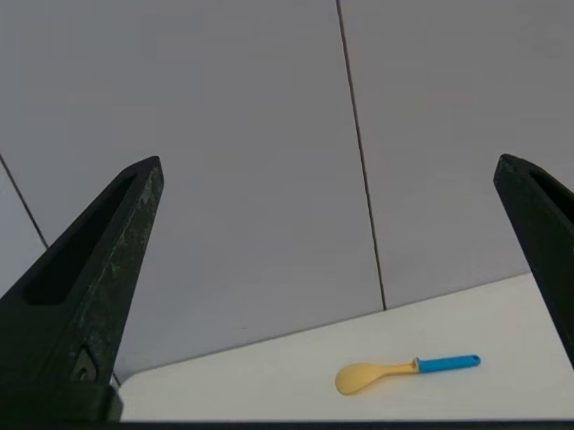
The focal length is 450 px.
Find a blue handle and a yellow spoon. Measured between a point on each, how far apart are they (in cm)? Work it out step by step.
Blue handle: pixel (458, 362), depth ≈ 55.1 cm
Yellow spoon: pixel (358, 374), depth ≈ 56.5 cm
Difference in the image plane ≈ 12.2 cm
Depth difference = 56.5 − 55.1 = 1.4 cm
Straight-line distance = √(difference in the image plane² + depth difference²) = √(12.2² + 1.4²) = 12.3 cm
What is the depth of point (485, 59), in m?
0.52
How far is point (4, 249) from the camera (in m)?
0.53
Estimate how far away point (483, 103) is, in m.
0.55
